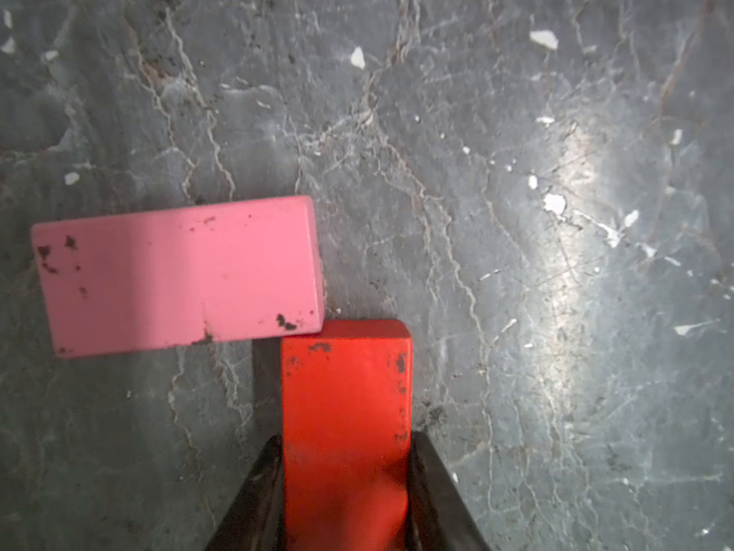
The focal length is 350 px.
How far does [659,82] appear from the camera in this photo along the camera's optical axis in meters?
0.083

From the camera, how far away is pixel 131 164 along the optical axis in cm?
8.1

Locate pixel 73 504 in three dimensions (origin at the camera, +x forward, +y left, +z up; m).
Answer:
(0.096, 0.081, -0.059)

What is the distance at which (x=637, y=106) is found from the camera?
84 mm

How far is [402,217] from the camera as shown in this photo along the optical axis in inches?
3.40

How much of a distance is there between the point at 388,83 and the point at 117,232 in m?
0.066

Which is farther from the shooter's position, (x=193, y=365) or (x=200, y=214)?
(x=193, y=365)

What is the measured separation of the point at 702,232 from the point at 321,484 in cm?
10.5

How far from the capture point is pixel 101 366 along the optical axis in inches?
3.55

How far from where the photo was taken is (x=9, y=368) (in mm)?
89

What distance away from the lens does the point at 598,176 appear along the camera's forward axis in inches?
3.41

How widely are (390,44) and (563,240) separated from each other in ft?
0.197

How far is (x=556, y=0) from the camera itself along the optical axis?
7.9cm

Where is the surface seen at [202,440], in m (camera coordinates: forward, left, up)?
(0.094, 0.044, -0.041)

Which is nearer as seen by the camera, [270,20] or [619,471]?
[270,20]

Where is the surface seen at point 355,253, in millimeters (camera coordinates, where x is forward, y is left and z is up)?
(87, 3, 5)

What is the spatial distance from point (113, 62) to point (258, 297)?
0.205ft

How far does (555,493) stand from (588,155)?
3.26 inches

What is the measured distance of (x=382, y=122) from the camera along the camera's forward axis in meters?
0.082

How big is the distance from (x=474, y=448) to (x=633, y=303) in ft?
0.173
